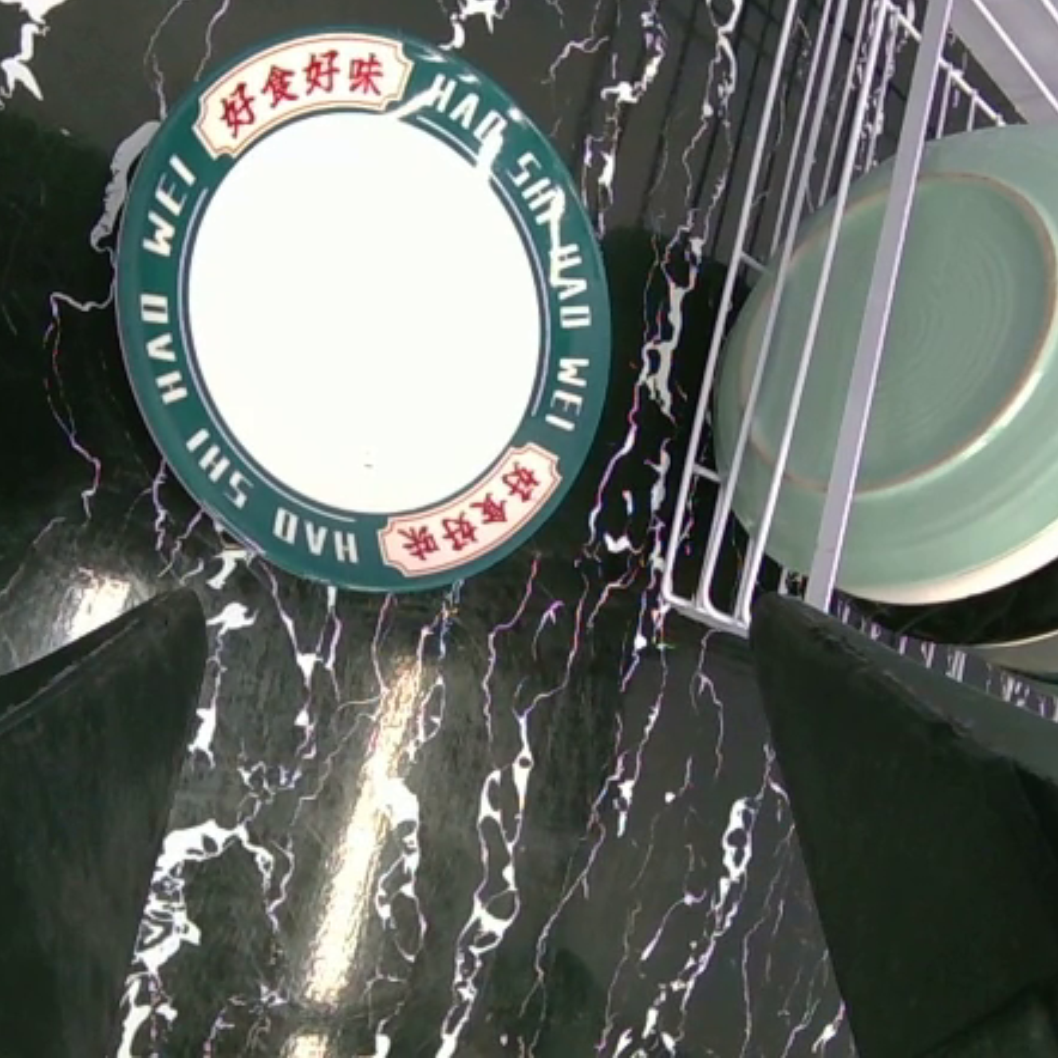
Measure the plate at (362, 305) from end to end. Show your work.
Real span ≈ 19.5 cm
Opposite edges: (363, 29), (363, 587)
Apparent span = 587 - 29 = 558 px
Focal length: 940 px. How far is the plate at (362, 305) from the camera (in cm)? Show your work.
Depth = focal length × real span / apparent span = 940 × 19.5 / 558 = 32.8 cm
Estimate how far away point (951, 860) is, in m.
0.087
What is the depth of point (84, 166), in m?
0.293
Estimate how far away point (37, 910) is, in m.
0.093
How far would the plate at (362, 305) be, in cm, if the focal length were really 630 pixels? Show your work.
Depth = focal length × real span / apparent span = 630 × 19.5 / 558 = 22.0 cm
